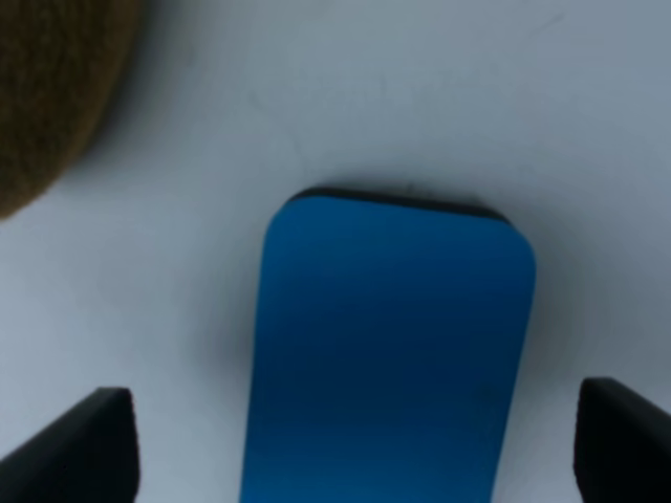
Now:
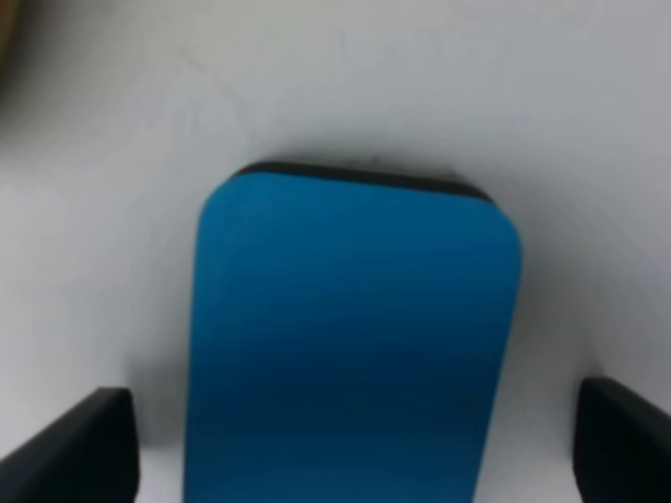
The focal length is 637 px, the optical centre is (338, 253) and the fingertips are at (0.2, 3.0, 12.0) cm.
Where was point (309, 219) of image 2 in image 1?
[355, 236]
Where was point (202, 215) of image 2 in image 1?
[268, 233]
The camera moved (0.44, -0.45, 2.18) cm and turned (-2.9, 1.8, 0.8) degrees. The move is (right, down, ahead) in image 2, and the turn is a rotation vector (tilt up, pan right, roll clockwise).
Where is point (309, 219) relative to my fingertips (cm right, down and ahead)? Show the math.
Match in image 1: (355, 236)
Lens distortion: small
Without the rotation = (355, 236) rotated by (2.9, -1.8, -0.8) degrees = (335, 204)
Parallax in x = 335 - 309 = 26 px
Pixels from centre = 335 - 338 = -3 px
Depth = (focal length * move right - pixels from centre * move ahead) / parallax = (637 * 0.44 - (-3) * 2.18) / 26 = (280.28 - (-6.54)) / 26 = 286.82 / 26 = 11.0 cm
Right of the camera = (x - centre x) * depth / focal length = (309 - 338) * 11.0 / 637 = -0.5 cm
Down from the camera = (y - centre y) * depth / focal length = (219 - 253) * 11.0 / 637 = -0.6 cm
Offset = (right, down, depth) - fingertips = (-0.5, -0.6, 11.0) - (0.2, 3.0, 12.0) = (-0.7, -3.6, -1.0) cm
Between the fingers? no
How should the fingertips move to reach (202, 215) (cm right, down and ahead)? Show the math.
Match in image 1: (268, 233)
Lens distortion: small
Without the rotation = (268, 233) rotated by (2.9, -1.8, -0.8) degrees = (247, 202)
Parallax in x = 247 - 202 = 45 px
Pixels from centre = 247 - 338 = -91 px
Depth = (focal length * move right - pixels from centre * move ahead) / parallax = (637 * 0.44 - (-91) * 2.18) / 45 = (280.28 - (-198.38)) / 45 = 478.66 / 45 = 10.6 cm
Right of the camera = (x - centre x) * depth / focal length = (202 - 338) * 10.6 / 637 = -2.3 cm
Down from the camera = (y - centre y) * depth / focal length = (215 - 253) * 10.6 / 637 = -0.6 cm
Offset = (right, down, depth) - fingertips = (-2.3, -0.6, 10.6) - (0.2, 3.0, 12.0) = (-2.5, -3.6, -1.4) cm
Between the fingers? no
